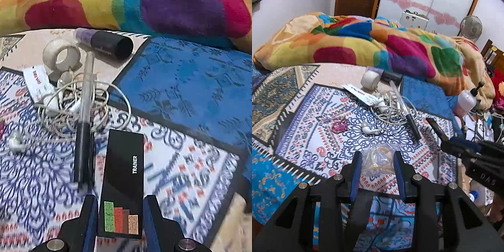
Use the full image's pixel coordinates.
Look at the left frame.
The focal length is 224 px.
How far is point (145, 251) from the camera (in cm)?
13.6
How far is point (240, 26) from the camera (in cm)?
20.7
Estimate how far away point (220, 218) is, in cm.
13.3
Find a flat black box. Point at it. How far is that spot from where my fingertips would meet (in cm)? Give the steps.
Where the fingertips would meet: pixel (118, 209), depth ~ 12.9 cm
Flat black box: pixel (122, 184), depth ~ 13.4 cm
Forward = object depth - fingertip depth = 13.4 - 12.9 = 0.5 cm
Right of the fingertips ~ 0.2 cm
Down from the fingertips ~ -1.5 cm
Distance = sqrt(forward**2 + right**2 + down**2) = sqrt(0.5**2 + 0.2**2 + (-1.5)**2) = 1.6 cm
